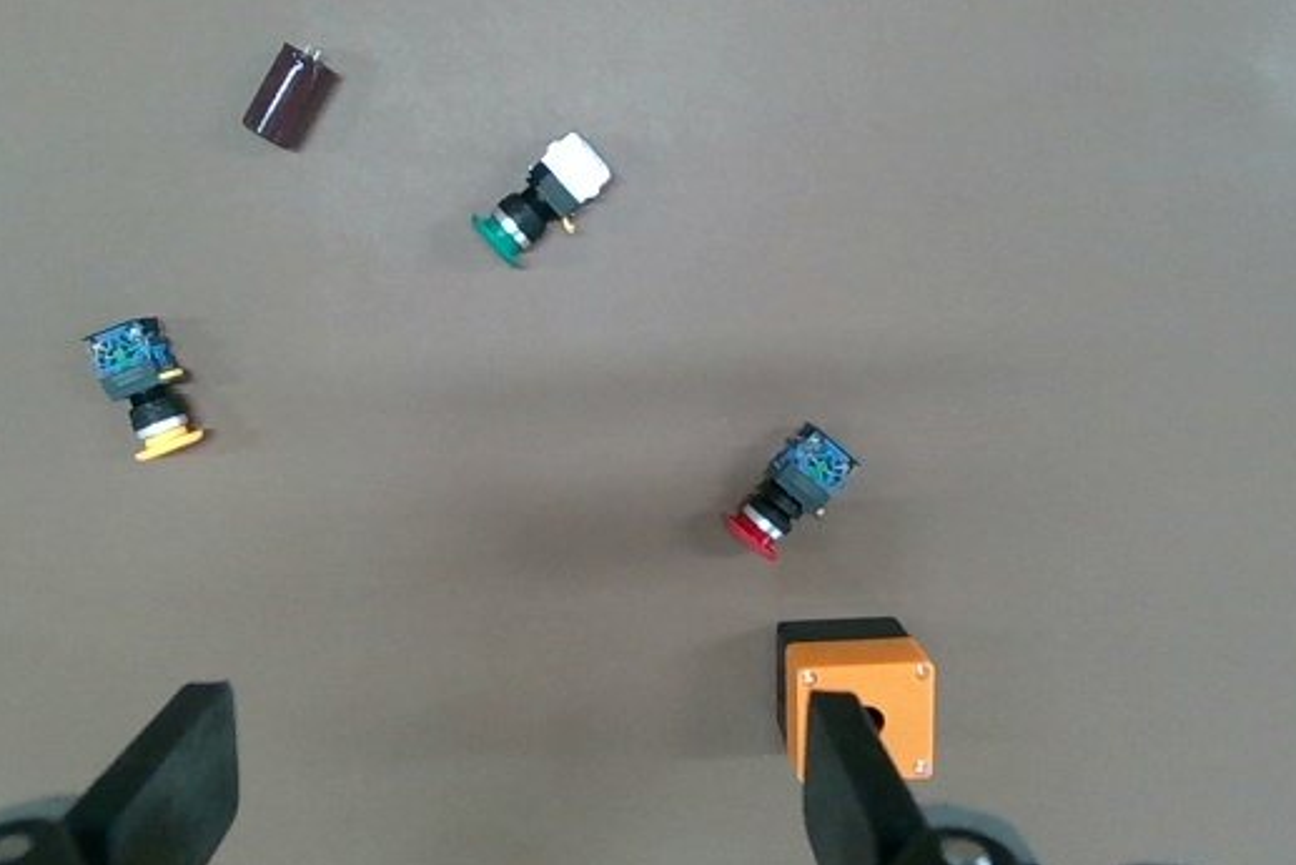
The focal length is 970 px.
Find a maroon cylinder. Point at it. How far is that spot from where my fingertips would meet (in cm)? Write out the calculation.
Where the fingertips would meet: pixel (529, 710), depth ~ 16.4 cm
Maroon cylinder: pixel (294, 91), depth ~ 52.6 cm
Ahead = object depth - fingertip depth = 52.6 - 16.4 = 36.2 cm
Right of the fingertips ~ -15.2 cm
Down from the fingertips ~ -20.4 cm
Straight-line distance = sqrt(ahead**2 + right**2 + down**2) = sqrt(36.2**2 + (-15.2)**2 + (-20.4)**2) = 44.2 cm
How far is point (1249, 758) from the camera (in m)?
0.610
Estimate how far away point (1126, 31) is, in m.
0.546
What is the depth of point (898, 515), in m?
0.588
